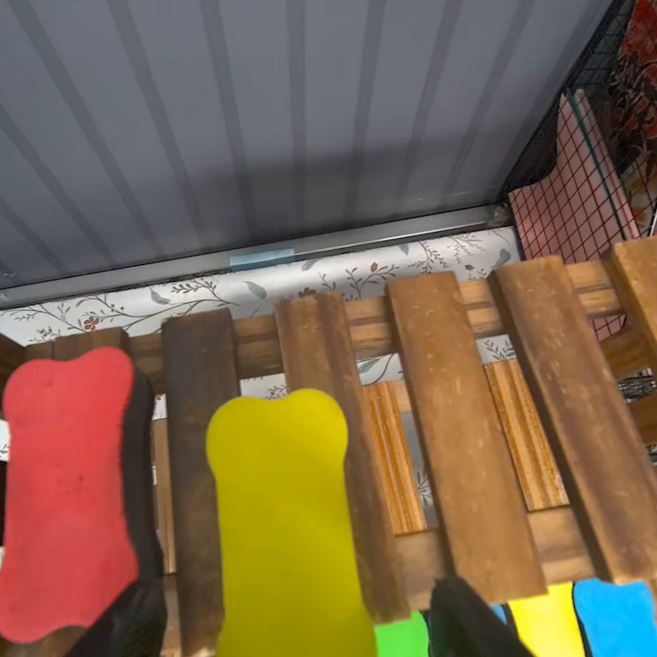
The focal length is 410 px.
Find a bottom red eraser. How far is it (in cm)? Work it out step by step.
Position in the image: (69, 558)
Edge pixels: (6, 495), (124, 495)
Apparent span = 124 - 6 = 118 px
Physical span ≈ 3.1 cm
Depth = focal length · physical span / apparent span = 410 · 3.1 / 118 = 10.8 cm
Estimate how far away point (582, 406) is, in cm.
13.1
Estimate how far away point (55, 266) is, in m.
0.472
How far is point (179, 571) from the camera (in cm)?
12.0
